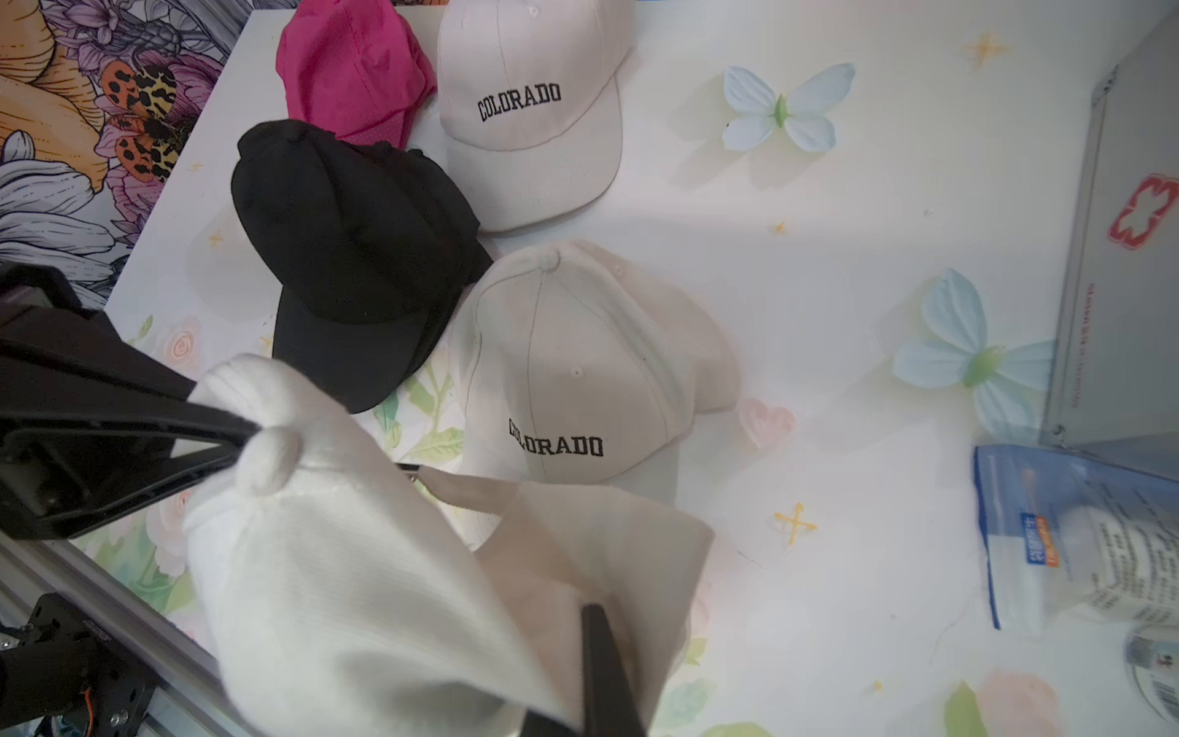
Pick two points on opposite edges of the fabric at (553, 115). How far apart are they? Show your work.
Physical size ≈ 18.3 cm
Edges: (440, 115), (620, 115)
Size in the image = 620 - 440 = 180 px
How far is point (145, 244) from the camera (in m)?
0.545
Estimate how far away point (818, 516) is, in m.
0.281
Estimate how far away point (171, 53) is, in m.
0.577
